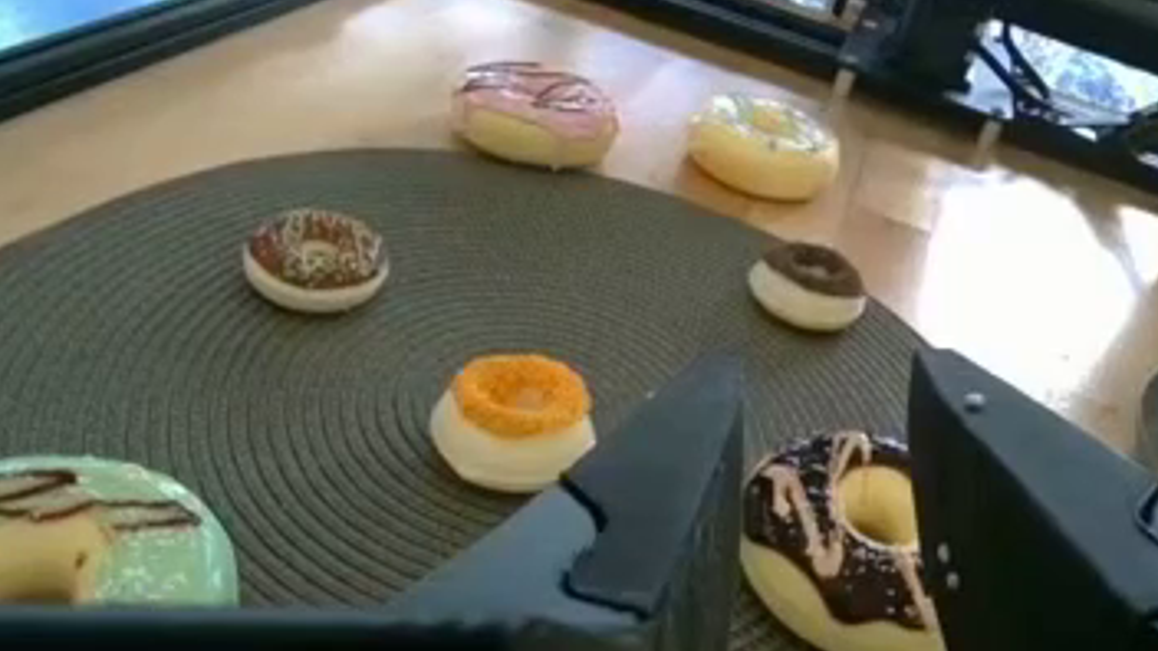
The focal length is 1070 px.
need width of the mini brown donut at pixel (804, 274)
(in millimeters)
about 49 millimeters

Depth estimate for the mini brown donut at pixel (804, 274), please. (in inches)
about 18.4 inches

